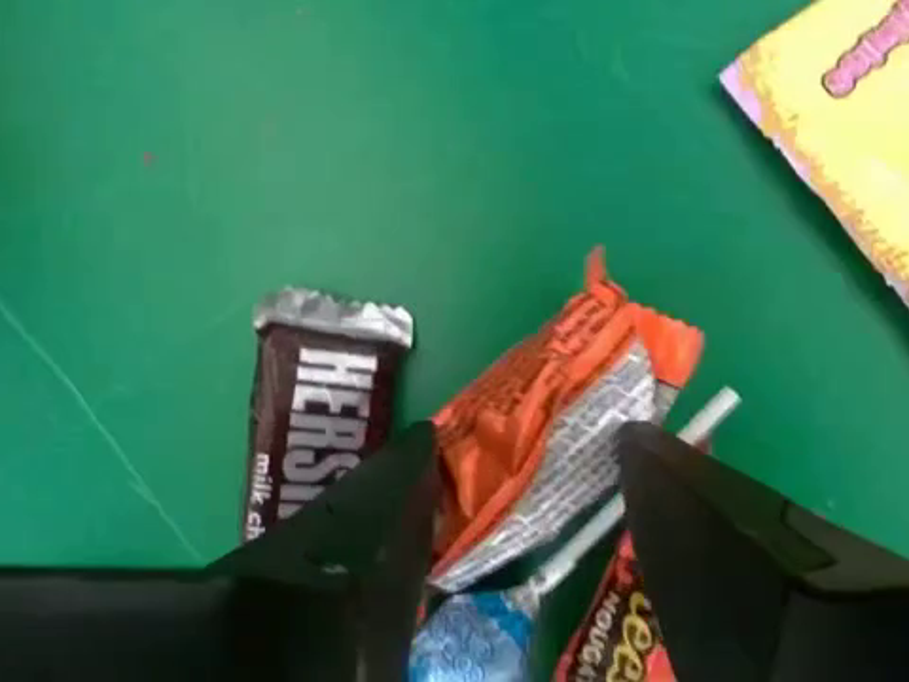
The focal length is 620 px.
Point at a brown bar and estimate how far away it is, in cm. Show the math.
Position in the image: (315, 412)
Opposite edges: (250, 413), (392, 422)
Size in pixels = sqrt((392 - 250)^2 + (422 - 413)^2) = 142 px
Real size: about 2.7 cm
Distance = focal length * real size / size in pixels = 620 * 2.7 / 142 = 11.8 cm
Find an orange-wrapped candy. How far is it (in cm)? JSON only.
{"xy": [552, 440], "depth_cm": 10.7}
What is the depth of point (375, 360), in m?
0.118
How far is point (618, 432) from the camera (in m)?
0.107
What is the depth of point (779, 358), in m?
0.119
